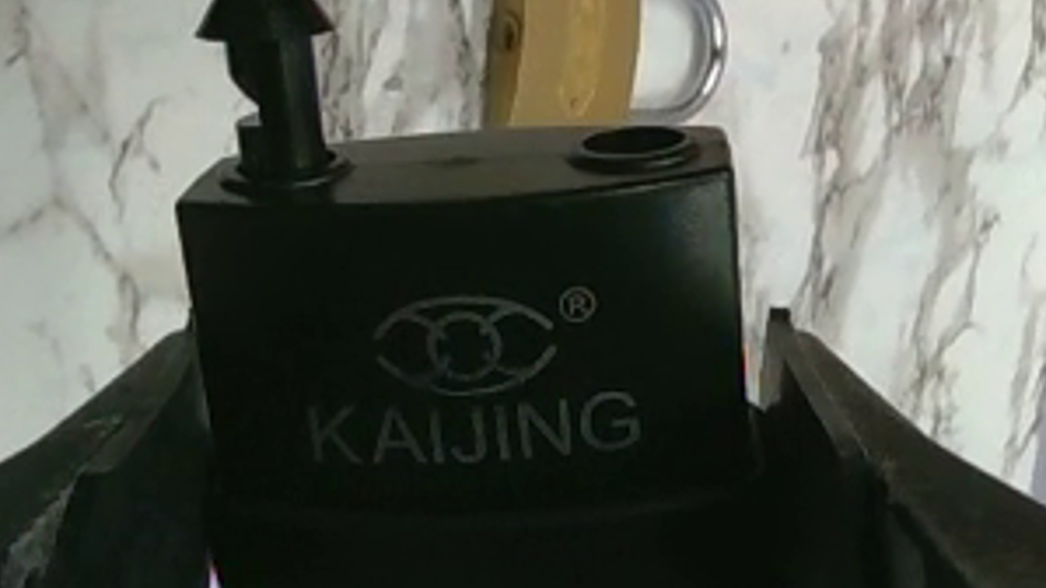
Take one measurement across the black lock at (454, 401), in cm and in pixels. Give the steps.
Physical size ≈ 5.0 cm
Opposite edges: (213, 424), (739, 374)
Size in pixels = √((739 - 213)² + (424 - 374)²) = 528 px
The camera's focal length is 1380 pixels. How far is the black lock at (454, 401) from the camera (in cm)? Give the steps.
Depth = focal length · physical size / size in pixels = 1380 · 5.0 / 528 = 13.1 cm
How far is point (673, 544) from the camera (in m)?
0.12
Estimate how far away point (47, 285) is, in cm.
36.8
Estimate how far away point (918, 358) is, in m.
0.64
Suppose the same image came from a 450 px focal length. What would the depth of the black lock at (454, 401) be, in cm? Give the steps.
Depth = focal length · physical size / size in pixels = 450 · 5.0 / 528 = 4.3 cm
